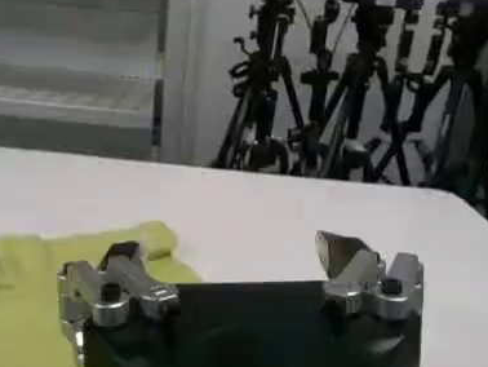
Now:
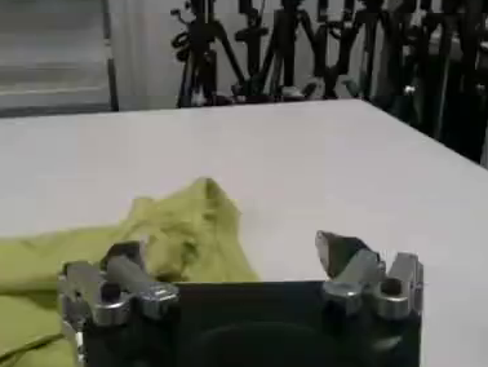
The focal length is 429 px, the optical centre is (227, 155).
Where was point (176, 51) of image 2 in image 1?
[232, 82]
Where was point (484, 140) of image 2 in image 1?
out of view
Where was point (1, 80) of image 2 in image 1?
[45, 86]
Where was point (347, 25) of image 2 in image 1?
[428, 79]
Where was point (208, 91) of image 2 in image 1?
[262, 133]
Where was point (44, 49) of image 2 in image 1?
[96, 58]
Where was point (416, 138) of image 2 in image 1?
out of view
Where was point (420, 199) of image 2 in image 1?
out of view
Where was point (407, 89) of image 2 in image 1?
out of view
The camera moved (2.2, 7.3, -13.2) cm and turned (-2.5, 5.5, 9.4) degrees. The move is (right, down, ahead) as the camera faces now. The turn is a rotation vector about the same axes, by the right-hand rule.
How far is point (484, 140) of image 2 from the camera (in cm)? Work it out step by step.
In image 1: out of view, so can't triangulate
Depth ~ 138.2 cm
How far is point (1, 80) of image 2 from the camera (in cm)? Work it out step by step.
In image 1: (45, 86)
Lens distortion: small
With the camera's turn undone = (45, 86) rotated by (2.5, -5.5, -9.4) degrees = (-18, 99)
Disparity in x = -18 - 1 = -19 px
Pixels from centre = -18 - 227 = -245 px
Depth = (focal length * move right - pixels from centre * move ahead) / disparity = (429 * 2.2 - (-245) * (-13.2)) / (-19) = (943.8 - 3234) / (-19) = -2290.2 / (-19) = 120.5 cm
